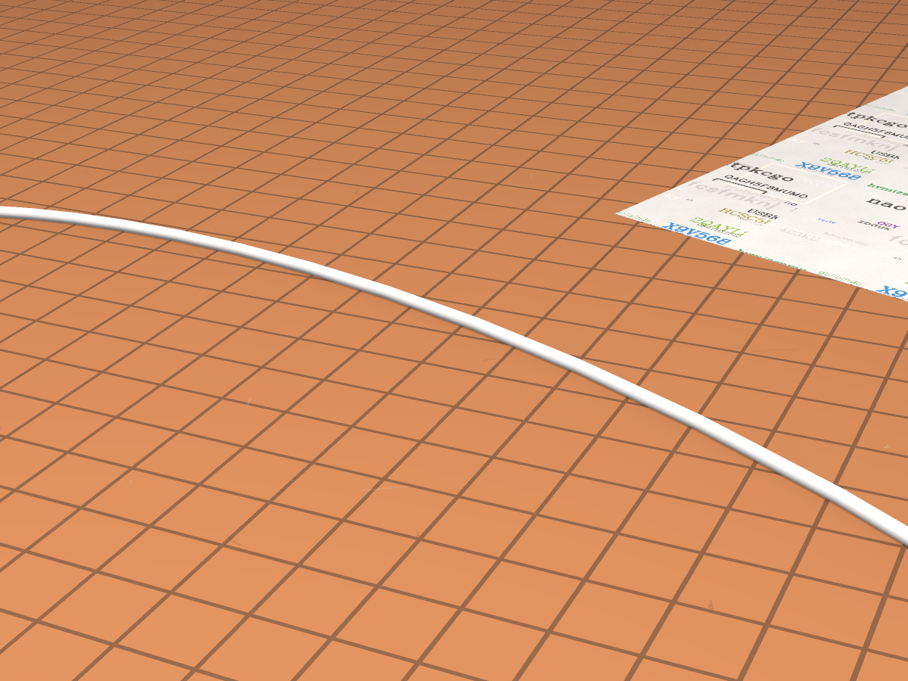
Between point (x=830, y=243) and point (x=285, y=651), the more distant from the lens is point (x=830, y=243).
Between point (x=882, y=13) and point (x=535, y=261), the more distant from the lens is point (x=882, y=13).
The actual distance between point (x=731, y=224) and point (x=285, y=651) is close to 0.28 meters.
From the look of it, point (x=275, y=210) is 0.58 meters from the camera.
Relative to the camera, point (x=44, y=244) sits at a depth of 0.56 meters.
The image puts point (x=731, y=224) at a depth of 0.56 meters.
